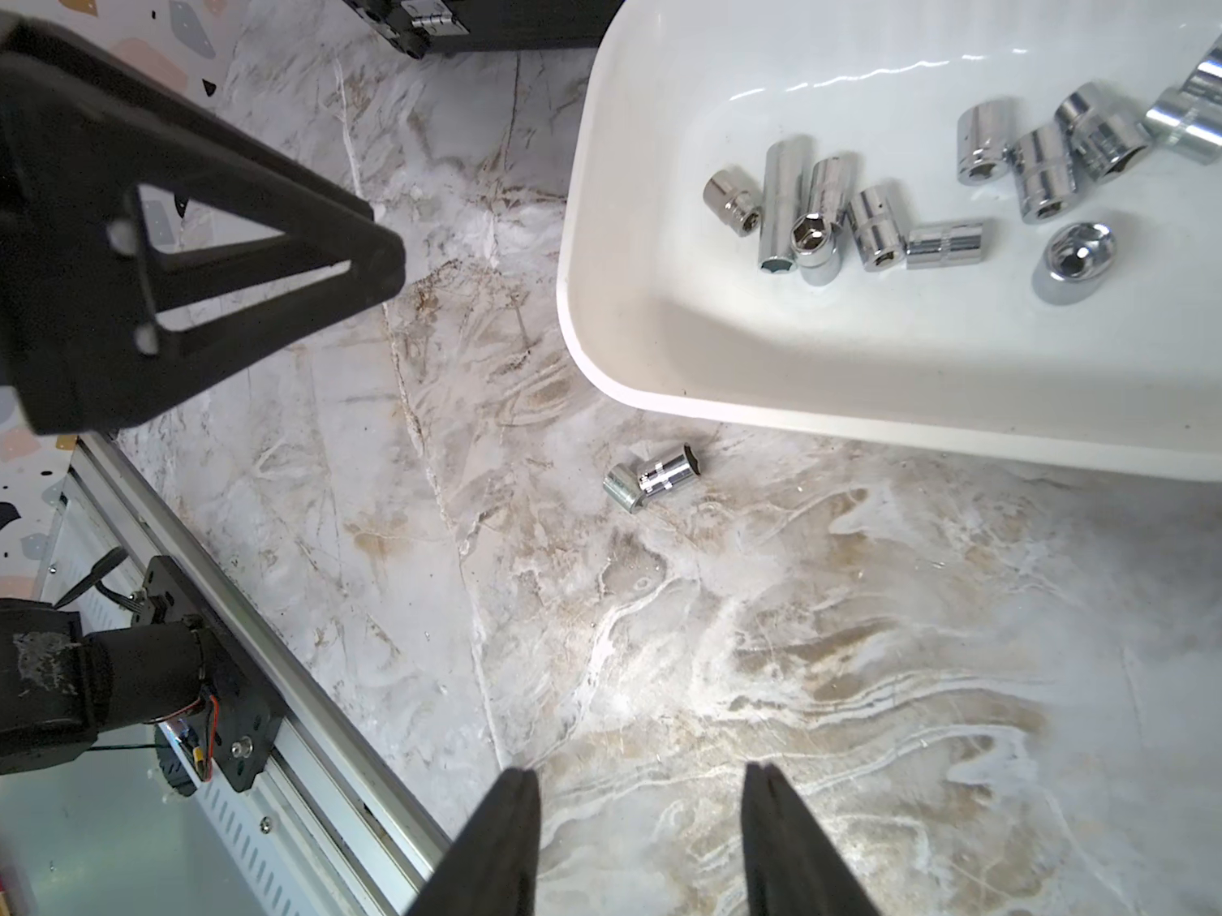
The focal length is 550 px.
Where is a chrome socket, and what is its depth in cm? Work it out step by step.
Pixel: (1105, 133)
Opposite edges: (1075, 91), (1127, 169)
Apparent size = √((1127 − 1075)² + (169 − 91)²) = 94 px
True size ≈ 3.1 cm
Distance from the camera = focal length × true size ÷ apparent size = 550 × 3.1 ÷ 94 = 18.1 cm
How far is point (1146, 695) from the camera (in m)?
0.18
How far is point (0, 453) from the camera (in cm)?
51.7
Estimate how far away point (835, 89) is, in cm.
23.5
